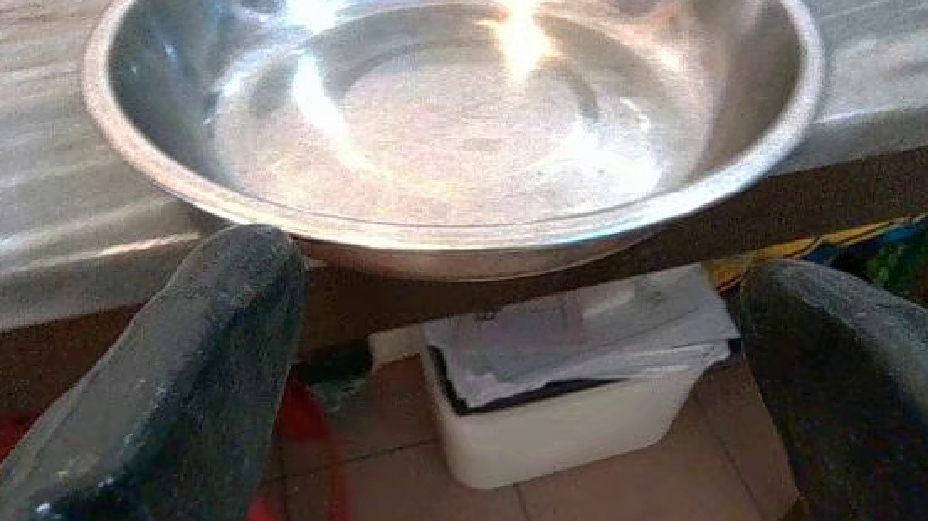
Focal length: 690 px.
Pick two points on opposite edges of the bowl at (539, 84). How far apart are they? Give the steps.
Actual size ≈ 15.3 cm
Opposite edges: (83, 84), (821, 84)
Size in the image = 821 − 83 = 738 px
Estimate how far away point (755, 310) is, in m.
0.097
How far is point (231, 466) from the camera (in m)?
0.073
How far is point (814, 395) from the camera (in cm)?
8.1
